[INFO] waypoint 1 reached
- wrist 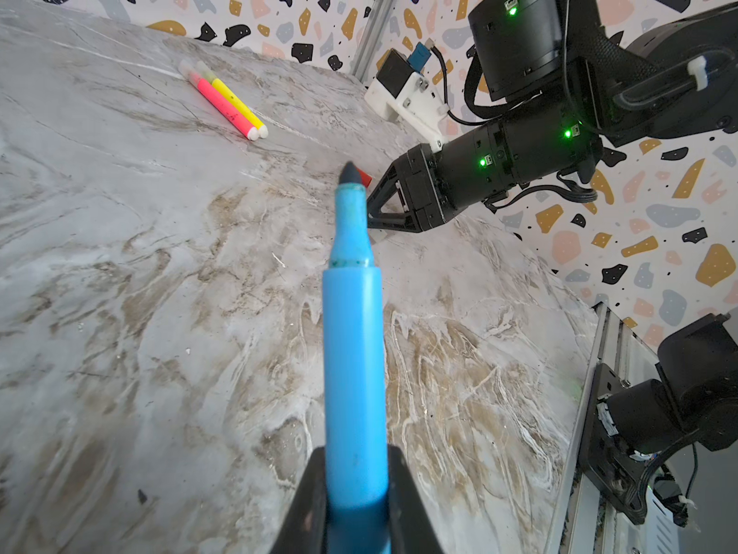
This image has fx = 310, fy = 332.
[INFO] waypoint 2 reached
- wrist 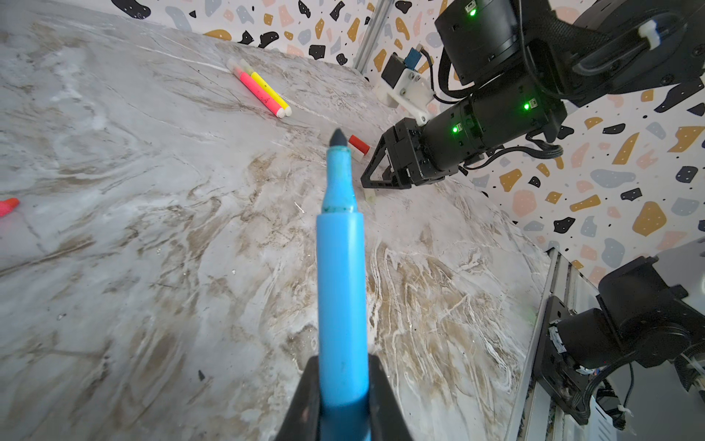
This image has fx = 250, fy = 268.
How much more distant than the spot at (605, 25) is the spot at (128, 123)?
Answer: Approximately 8.1 cm.
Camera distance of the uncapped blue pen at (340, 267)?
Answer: 6.8 cm or so.
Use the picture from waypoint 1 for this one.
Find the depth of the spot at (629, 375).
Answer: Approximately 48.7 cm.
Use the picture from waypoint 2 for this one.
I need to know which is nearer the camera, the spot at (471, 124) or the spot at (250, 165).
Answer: The closer one is the spot at (471, 124).
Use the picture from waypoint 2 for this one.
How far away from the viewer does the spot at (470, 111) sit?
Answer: That's 24.6 cm.
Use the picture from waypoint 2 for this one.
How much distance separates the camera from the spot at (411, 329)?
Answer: 27.0 cm.
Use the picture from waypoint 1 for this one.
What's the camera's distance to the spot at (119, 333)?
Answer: Somewhere near 18.9 cm.
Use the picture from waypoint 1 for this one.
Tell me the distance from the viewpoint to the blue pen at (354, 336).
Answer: About 6.7 cm from the camera.
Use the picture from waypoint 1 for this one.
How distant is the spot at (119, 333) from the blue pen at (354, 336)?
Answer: ~19.5 cm
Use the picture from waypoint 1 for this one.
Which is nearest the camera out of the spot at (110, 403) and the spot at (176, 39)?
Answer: The closer one is the spot at (110, 403).
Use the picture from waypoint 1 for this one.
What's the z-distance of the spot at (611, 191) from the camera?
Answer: About 57.3 cm.
